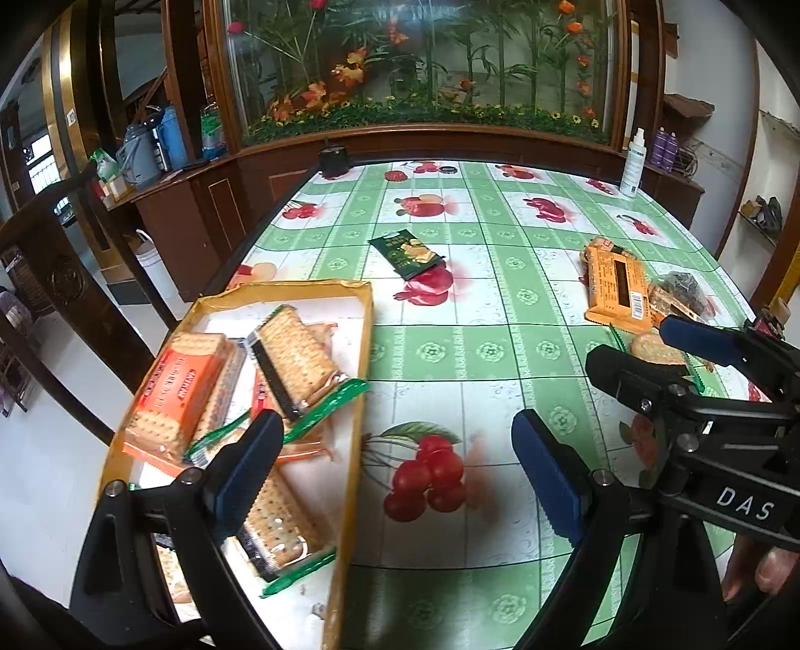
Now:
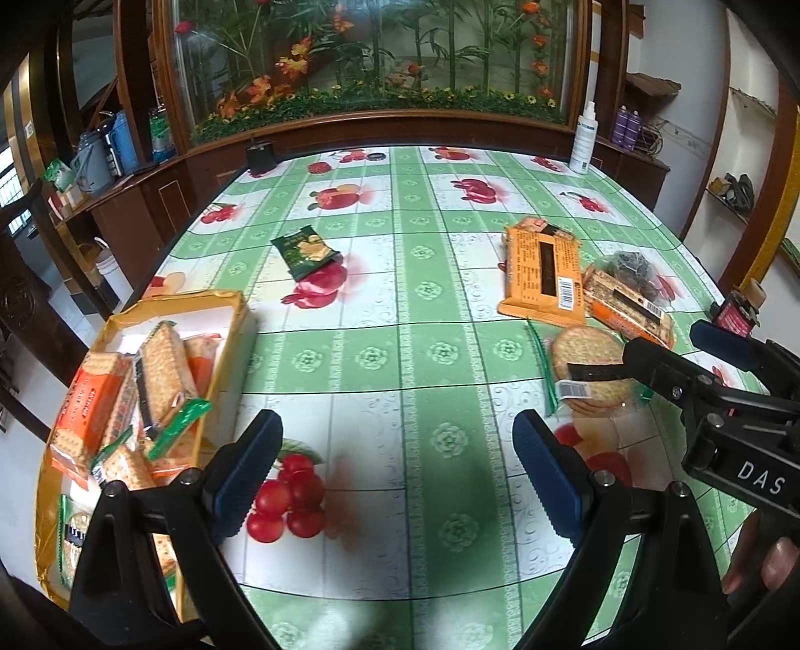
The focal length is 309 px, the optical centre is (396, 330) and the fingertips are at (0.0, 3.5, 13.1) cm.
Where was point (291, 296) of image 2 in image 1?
[403, 293]
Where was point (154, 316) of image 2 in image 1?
[256, 302]
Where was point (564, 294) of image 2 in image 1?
[636, 306]
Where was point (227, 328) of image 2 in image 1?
[356, 317]
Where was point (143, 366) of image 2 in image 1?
[264, 348]
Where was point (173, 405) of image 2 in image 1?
[325, 385]
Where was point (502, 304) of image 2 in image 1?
[589, 312]
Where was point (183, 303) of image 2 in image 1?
[296, 290]
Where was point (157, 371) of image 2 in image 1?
[291, 353]
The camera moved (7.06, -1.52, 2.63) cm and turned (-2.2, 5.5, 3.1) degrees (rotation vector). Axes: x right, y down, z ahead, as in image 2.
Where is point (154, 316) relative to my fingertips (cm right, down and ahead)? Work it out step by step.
Match in image 1: (256, 302)
Lens distortion: too large to triangulate
Depth by eye ≈ 21.6 cm
Right of the camera ≈ -22.0 cm
Down from the camera ≈ -1.2 cm
Offset = (right, down, depth) − fingertips = (-22.0, -1.2, 21.6) − (0.0, 3.5, 13.1) = (-22.0, -4.7, 8.5) cm
Between the fingers? no
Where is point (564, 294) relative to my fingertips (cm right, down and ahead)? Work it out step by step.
Match in image 1: (636, 306)
Lens distortion: too large to triangulate
Depth by eye ≈ 23.0 cm
Right of the camera ≈ 14.1 cm
Down from the camera ≈ -3.0 cm
Offset = (right, down, depth) − fingertips = (14.1, -3.0, 23.0) − (0.0, 3.5, 13.1) = (14.1, -6.5, 9.9) cm
Between the fingers? no
